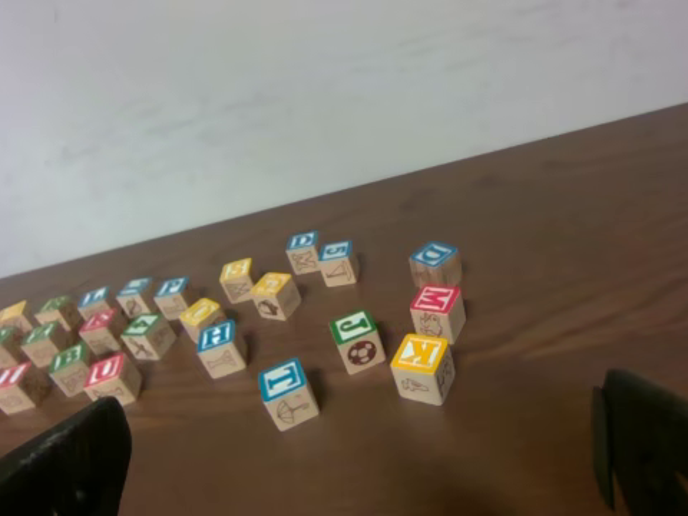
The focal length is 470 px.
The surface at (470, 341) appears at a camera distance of 0.334 m.
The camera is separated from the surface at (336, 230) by 0.538 m.
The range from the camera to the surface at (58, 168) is 0.624 m.
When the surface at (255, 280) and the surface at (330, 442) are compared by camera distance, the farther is the surface at (255, 280).
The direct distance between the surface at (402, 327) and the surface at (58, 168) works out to 0.531 m.
